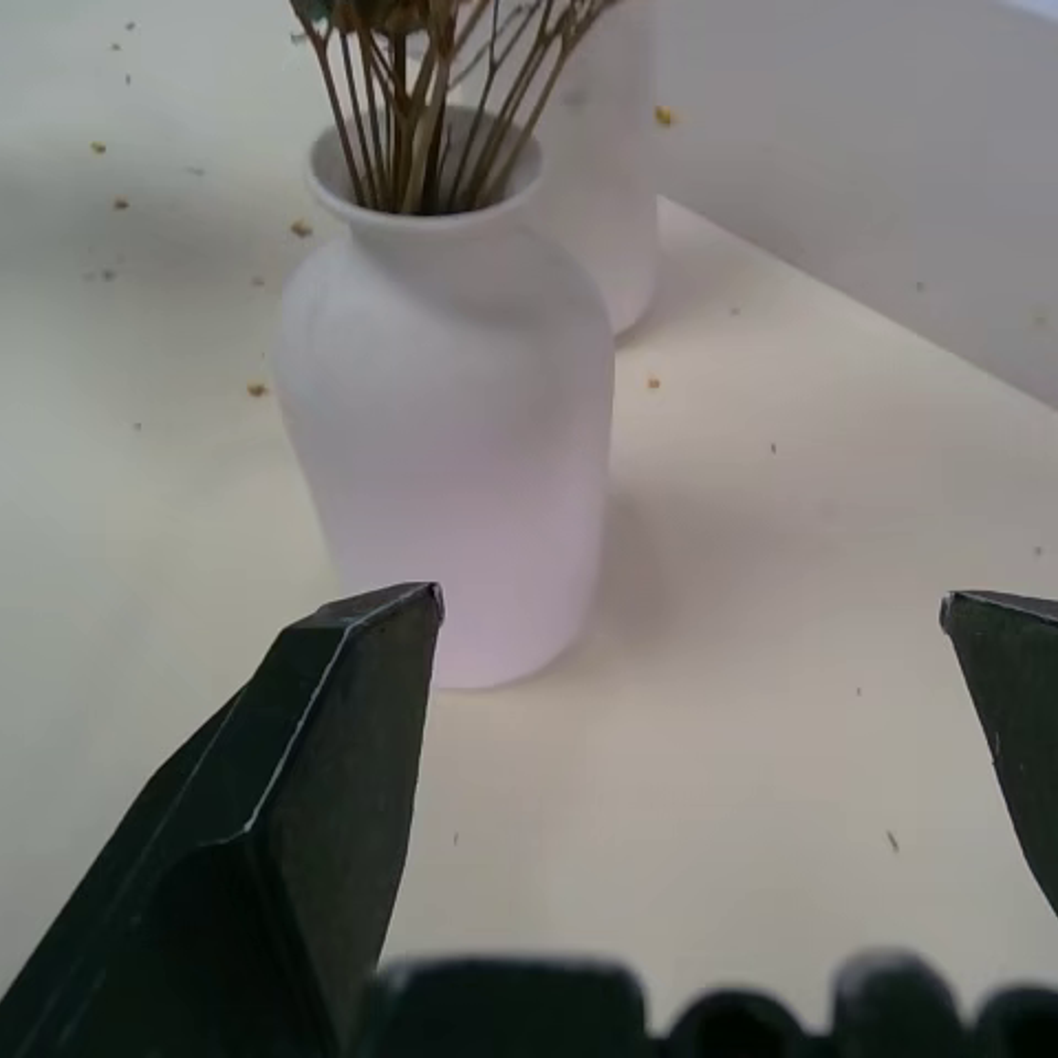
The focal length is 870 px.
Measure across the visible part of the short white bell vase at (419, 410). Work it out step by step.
Real size: about 7.7 cm
Edges: (280, 401), (610, 423)
Size in pixels = sqrt((610 - 280)^2 + (423 - 401)^2) = 331 px
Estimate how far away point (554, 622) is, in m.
0.252
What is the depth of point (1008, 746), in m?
0.090
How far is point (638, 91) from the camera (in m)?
0.282
